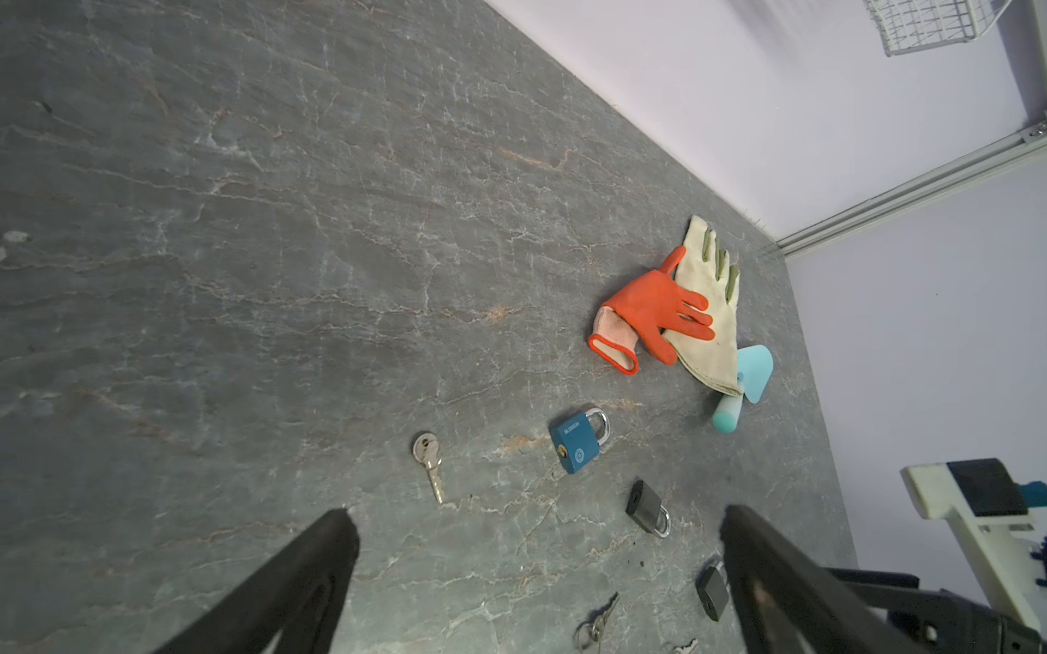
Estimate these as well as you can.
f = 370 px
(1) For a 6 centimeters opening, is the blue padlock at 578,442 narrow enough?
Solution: Yes
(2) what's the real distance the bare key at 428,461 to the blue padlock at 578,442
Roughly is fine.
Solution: About 12 centimeters
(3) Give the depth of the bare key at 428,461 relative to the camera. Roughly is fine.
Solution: About 24 centimeters
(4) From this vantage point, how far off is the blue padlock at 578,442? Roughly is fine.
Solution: About 31 centimeters
